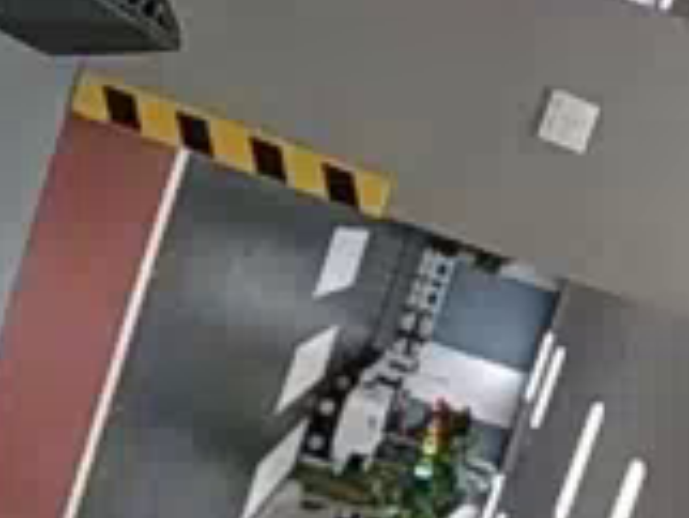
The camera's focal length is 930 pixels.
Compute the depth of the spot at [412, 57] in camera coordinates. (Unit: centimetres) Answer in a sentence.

The z-distance from the camera to the spot at [412, 57] is 224.4 cm.

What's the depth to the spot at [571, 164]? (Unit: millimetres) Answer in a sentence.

The range from the camera to the spot at [571, 164] is 2188 mm.

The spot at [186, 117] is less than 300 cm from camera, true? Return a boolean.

True

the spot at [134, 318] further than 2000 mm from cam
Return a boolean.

True

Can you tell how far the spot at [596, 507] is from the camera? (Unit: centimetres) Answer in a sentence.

Measured from the camera, the spot at [596, 507] is 593.6 cm away.

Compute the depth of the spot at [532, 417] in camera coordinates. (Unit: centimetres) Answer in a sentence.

The spot at [532, 417] is at a depth of 764.2 cm.

